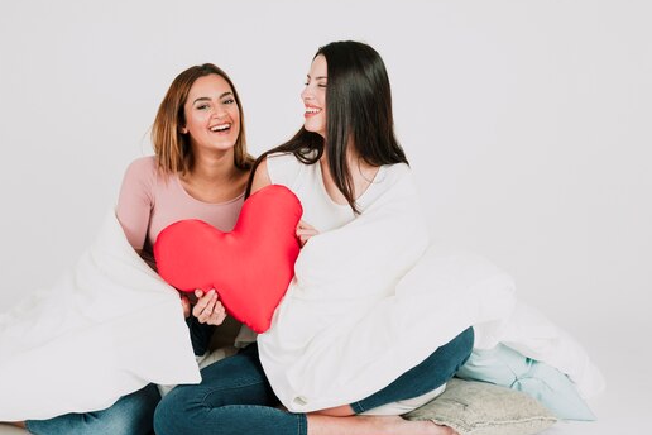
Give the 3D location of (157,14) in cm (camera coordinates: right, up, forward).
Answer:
(-83, 100, 454)

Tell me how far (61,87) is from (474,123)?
2064 millimetres

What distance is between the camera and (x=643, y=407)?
305cm

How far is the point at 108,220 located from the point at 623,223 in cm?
277

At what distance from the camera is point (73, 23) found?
14.8ft

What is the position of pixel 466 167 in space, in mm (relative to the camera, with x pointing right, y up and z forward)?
(713, 253, 4658)

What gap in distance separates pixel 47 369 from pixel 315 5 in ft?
8.66

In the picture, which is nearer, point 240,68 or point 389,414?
point 389,414

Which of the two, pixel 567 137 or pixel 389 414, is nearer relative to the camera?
pixel 389 414

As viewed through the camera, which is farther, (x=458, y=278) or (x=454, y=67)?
(x=454, y=67)

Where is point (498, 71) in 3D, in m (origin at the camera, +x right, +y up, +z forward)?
(0.89, 0.75, 4.74)

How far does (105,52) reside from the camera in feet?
14.8

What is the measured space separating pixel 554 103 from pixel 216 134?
2371mm

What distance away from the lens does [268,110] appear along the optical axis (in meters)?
4.51

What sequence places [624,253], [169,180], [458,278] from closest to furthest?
[458,278]
[169,180]
[624,253]

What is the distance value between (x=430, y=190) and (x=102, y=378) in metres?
2.39

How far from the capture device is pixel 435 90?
4.67 meters

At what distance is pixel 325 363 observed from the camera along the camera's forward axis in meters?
2.53

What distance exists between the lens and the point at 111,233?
9.24 feet

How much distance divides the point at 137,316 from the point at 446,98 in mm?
2527

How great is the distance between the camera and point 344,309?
260cm

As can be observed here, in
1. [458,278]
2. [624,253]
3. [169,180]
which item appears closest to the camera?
[458,278]

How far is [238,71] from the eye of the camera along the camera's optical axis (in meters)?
4.51
